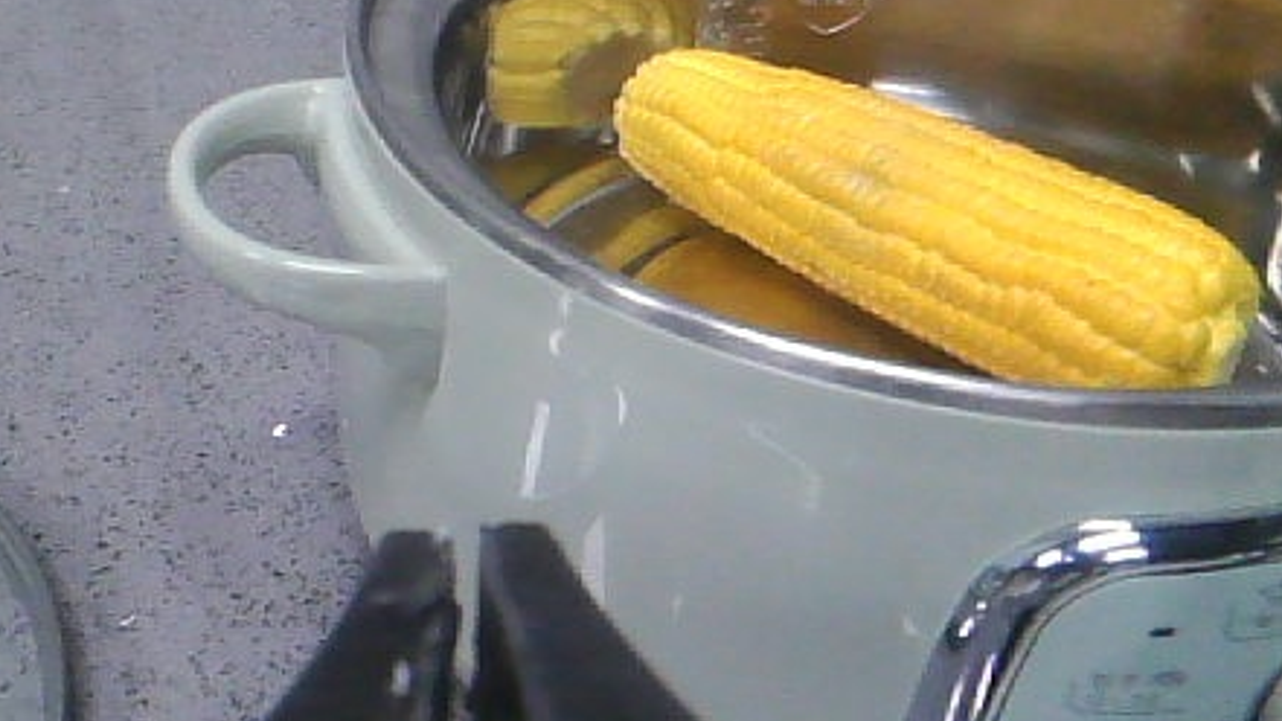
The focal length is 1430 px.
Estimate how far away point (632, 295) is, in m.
0.21
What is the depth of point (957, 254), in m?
0.31
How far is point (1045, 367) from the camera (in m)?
0.29
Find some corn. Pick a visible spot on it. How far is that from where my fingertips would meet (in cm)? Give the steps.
Where the fingertips would meet: at (453, 697), depth ≈ 11.6 cm
Corn: at (1042, 268), depth ≈ 29.7 cm
Ahead = object depth − fingertip depth = 29.7 − 11.6 = 18.1 cm
Right of the fingertips ≈ 12.0 cm
Down from the fingertips ≈ -3.7 cm
Total distance = √(ahead² + right² + down²) = √(18.1² + 12.0² + (-3.7)²) = 22.0 cm
